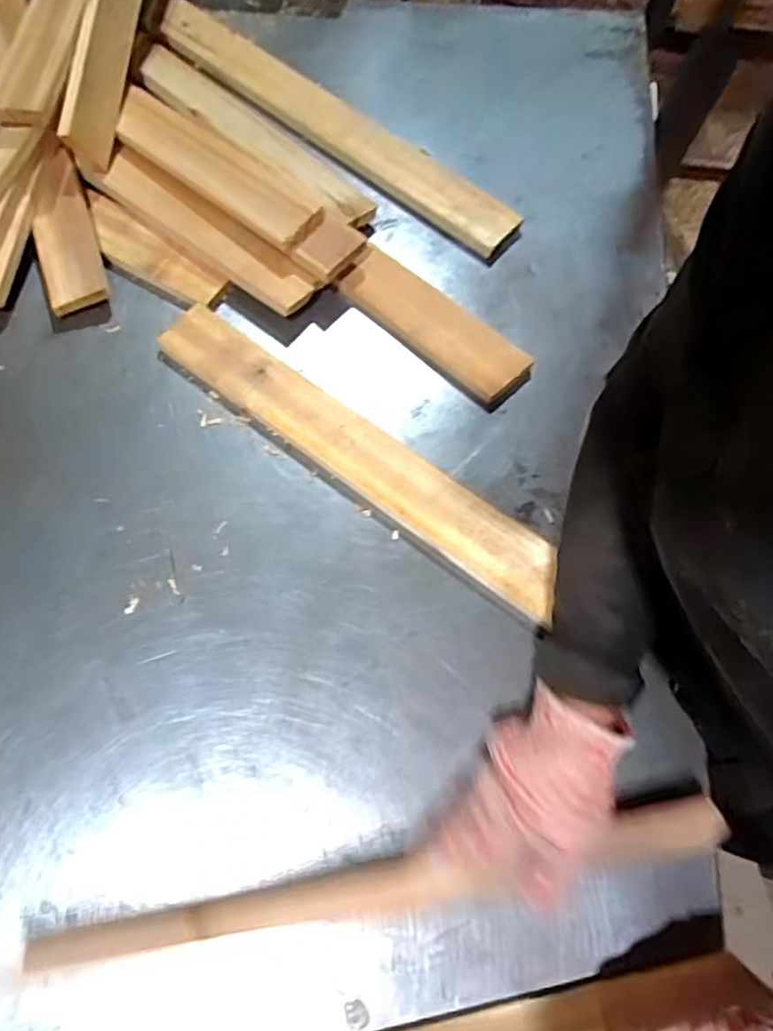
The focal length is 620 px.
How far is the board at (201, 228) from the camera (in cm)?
64.0
